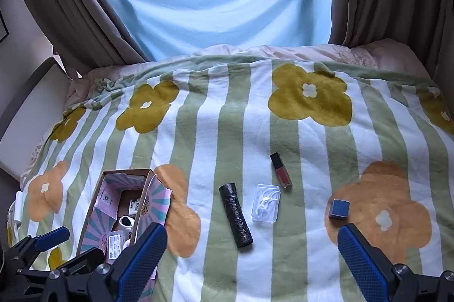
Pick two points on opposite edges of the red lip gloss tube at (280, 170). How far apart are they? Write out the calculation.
Physical size ≈ 9.5 cm
Opposite edges: (273, 153), (289, 190)
Size in the image = sqrt((289 - 273)^2 + (190 - 153)^2) = 40 px
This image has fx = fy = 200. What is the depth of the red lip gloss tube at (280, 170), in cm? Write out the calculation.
Distance = focal length * physical size / size in the image = 200 * 9.5 / 40 = 47.5 cm
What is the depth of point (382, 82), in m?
0.554
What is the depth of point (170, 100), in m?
0.647
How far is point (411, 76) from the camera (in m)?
0.536
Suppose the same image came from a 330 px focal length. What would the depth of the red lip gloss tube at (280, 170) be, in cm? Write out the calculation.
Distance = focal length * physical size / size in the image = 330 * 9.5 / 40 = 78.4 cm
